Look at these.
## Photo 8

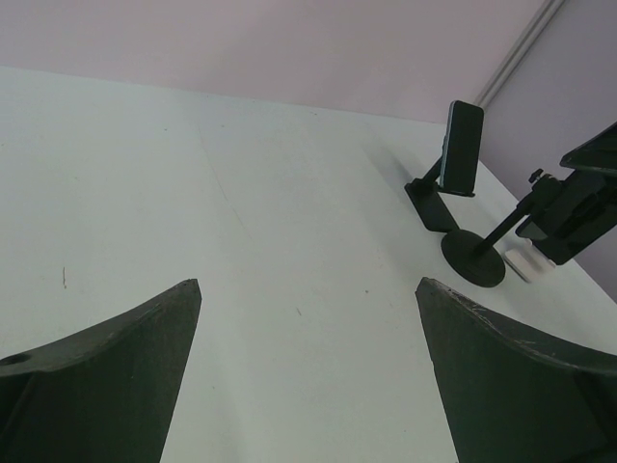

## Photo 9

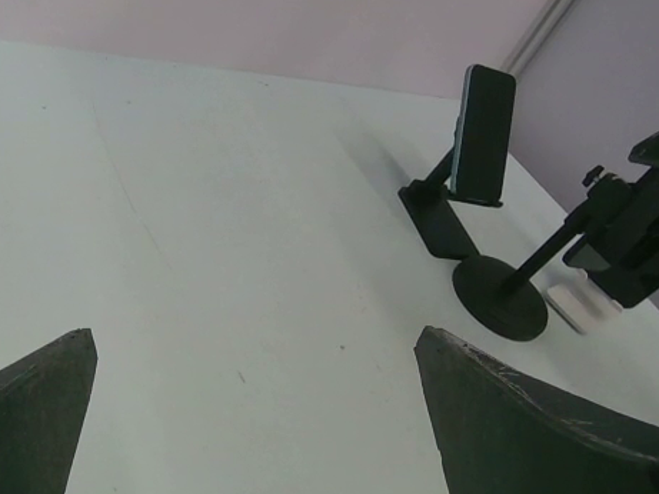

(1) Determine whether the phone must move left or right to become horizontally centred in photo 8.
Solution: Left
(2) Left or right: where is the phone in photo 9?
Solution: Right
